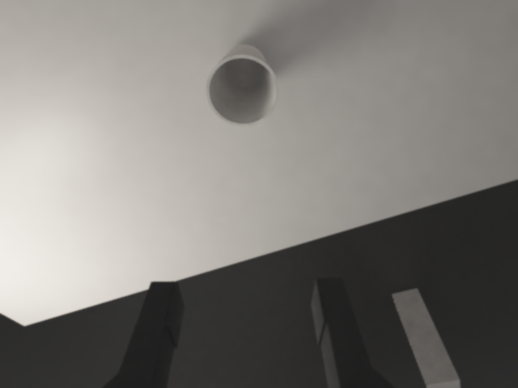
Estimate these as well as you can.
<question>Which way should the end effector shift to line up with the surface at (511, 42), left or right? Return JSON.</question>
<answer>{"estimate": "right"}</answer>
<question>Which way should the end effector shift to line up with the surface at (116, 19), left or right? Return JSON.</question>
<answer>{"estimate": "left"}</answer>
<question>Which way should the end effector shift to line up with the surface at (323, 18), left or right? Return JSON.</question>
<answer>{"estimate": "right"}</answer>
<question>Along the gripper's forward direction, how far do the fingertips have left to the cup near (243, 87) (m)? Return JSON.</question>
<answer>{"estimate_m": 0.300}</answer>
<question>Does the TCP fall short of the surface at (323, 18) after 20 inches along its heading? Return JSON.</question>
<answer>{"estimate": false}</answer>
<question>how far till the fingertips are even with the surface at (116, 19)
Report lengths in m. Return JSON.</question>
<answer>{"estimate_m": 0.308}</answer>
